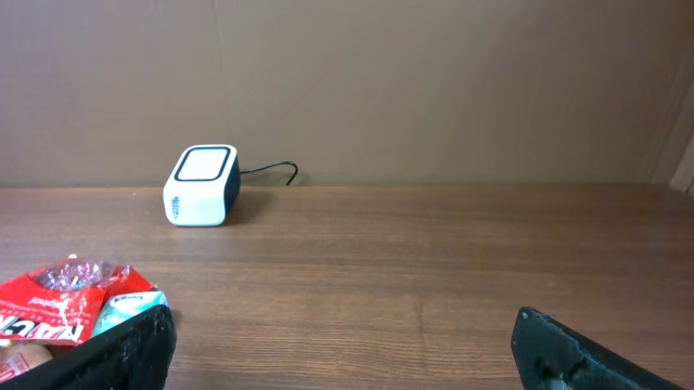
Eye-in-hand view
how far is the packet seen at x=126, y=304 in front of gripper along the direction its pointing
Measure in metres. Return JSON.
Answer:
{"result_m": 0.174}
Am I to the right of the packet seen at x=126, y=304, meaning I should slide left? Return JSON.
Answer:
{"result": true}
